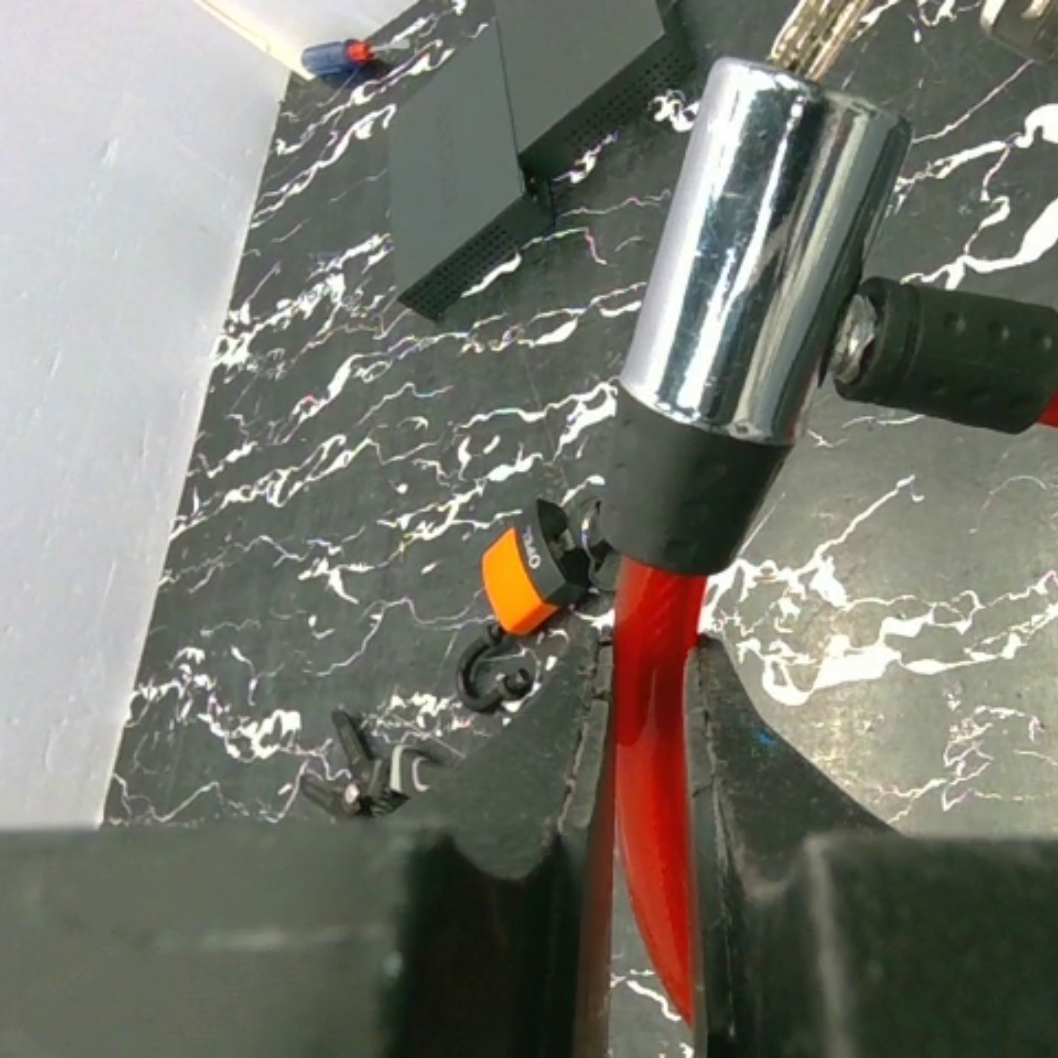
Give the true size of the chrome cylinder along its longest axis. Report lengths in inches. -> 1.5 inches
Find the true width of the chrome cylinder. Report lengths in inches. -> 0.9 inches
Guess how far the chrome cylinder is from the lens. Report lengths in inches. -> 3.9 inches
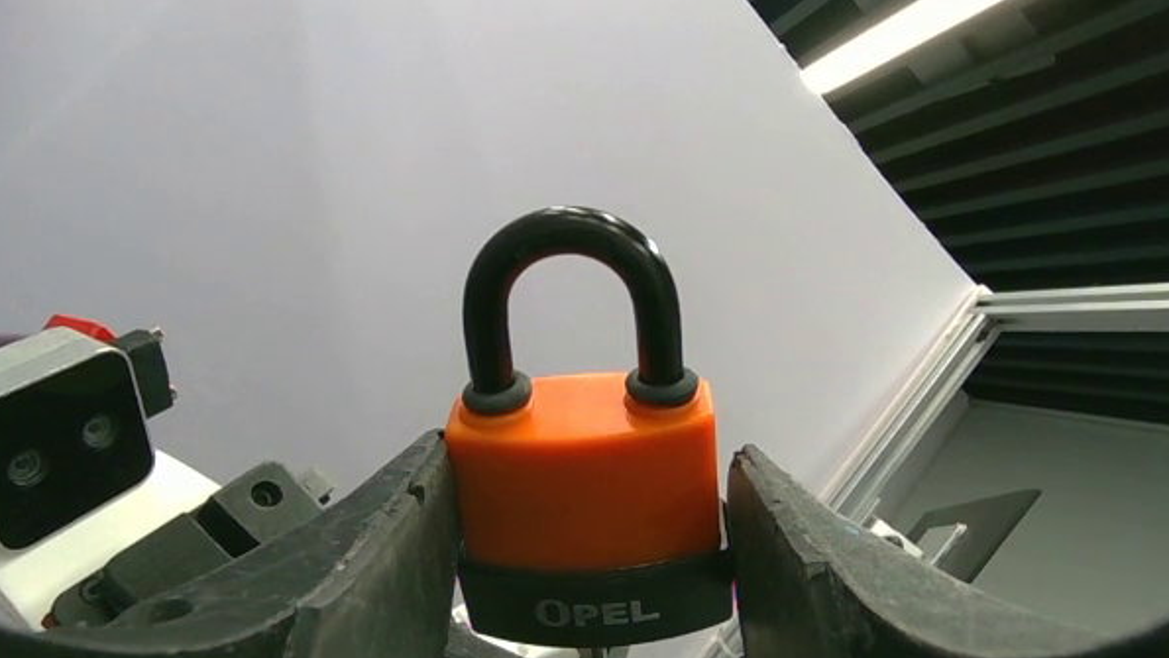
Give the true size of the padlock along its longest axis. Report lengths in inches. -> 2.6 inches
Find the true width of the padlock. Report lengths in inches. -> 1.6 inches
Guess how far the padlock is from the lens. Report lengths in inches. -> 5.0 inches
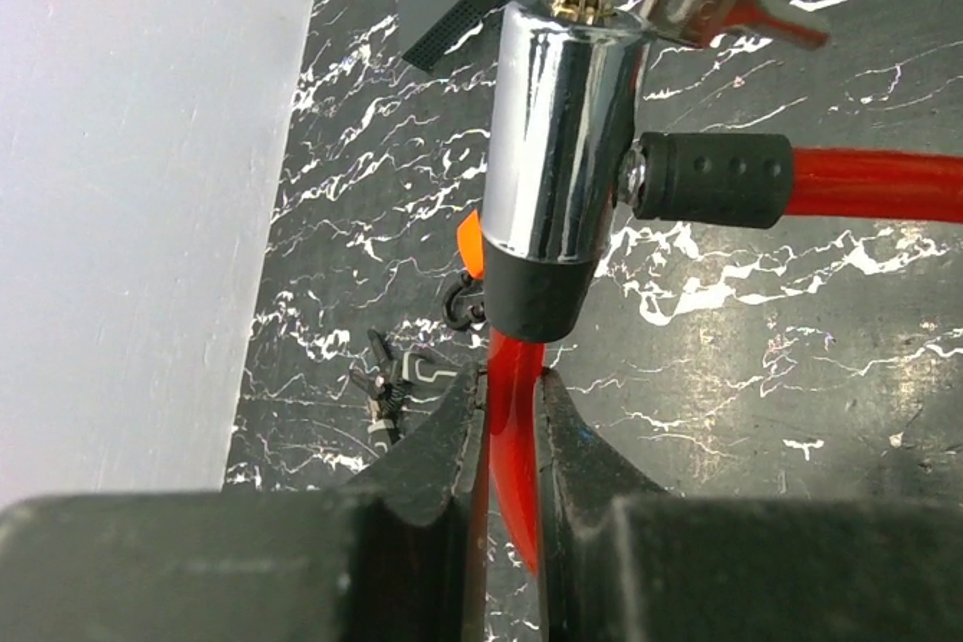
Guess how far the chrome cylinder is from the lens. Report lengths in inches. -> 3.8 inches
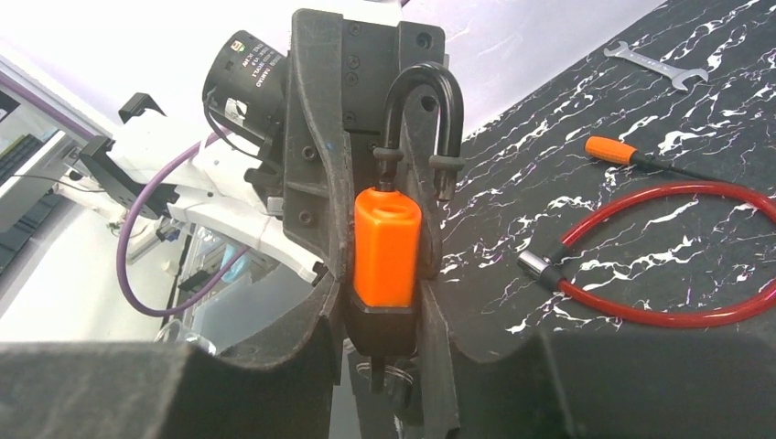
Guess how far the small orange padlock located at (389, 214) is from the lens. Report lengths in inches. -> 4.3 inches
